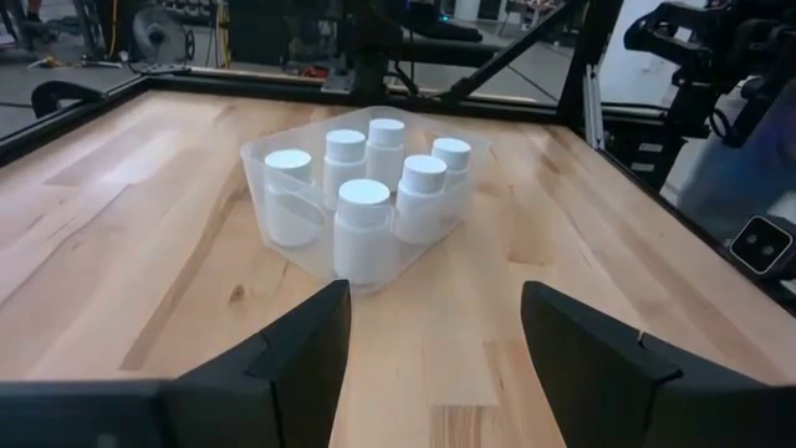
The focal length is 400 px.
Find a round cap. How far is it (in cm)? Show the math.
Pixel: (343, 138)
Opposite edges: (326, 146), (363, 146)
Size in the image = 363 - 326 = 37 px
Actual size: about 3.3 cm
Distance = focal length * actual size / size in the image = 400 * 3.3 / 37 = 35.7 cm
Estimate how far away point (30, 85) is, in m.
2.664
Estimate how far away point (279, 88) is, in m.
0.669
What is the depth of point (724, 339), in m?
0.260
